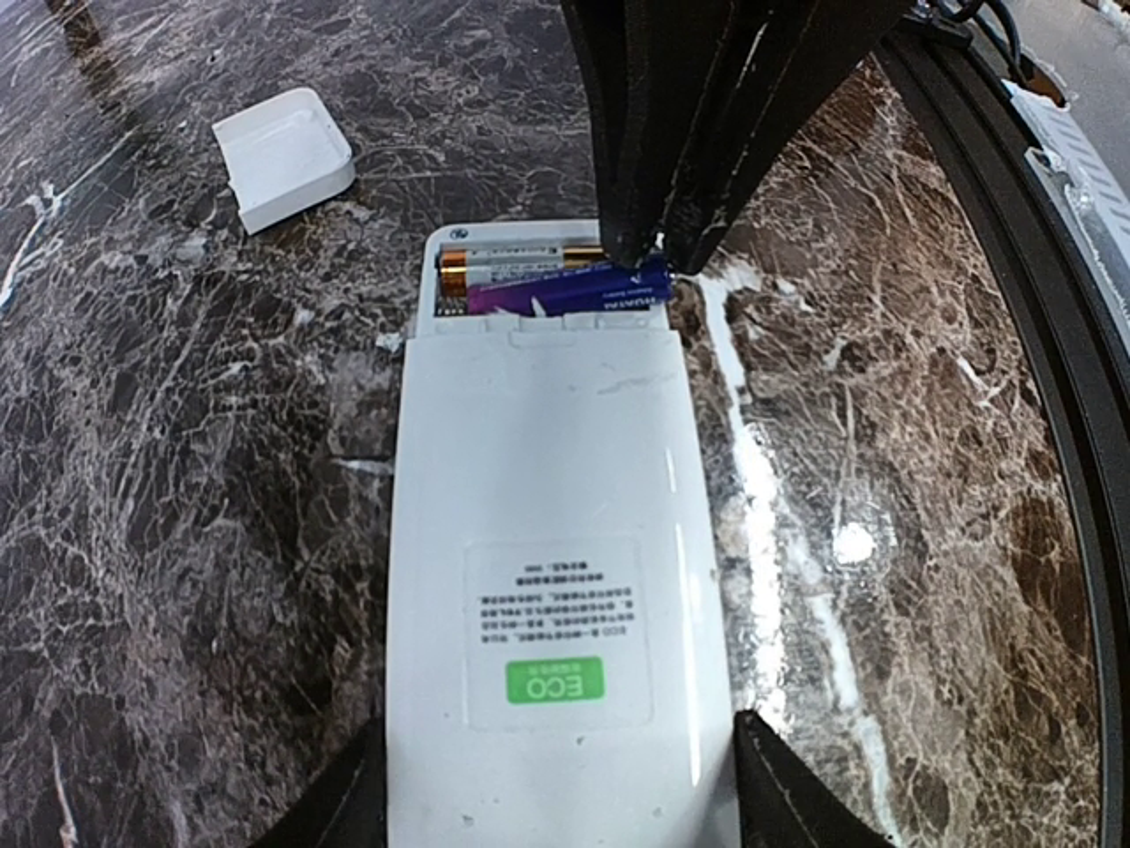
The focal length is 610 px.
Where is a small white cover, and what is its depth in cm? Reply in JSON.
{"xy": [283, 154], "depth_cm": 15.6}
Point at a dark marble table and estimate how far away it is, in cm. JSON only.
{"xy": [177, 532], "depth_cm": 11.3}
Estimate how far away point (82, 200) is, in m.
0.16
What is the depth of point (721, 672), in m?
0.09
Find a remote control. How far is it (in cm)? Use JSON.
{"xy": [548, 532], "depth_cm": 9.7}
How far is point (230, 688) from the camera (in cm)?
9.9
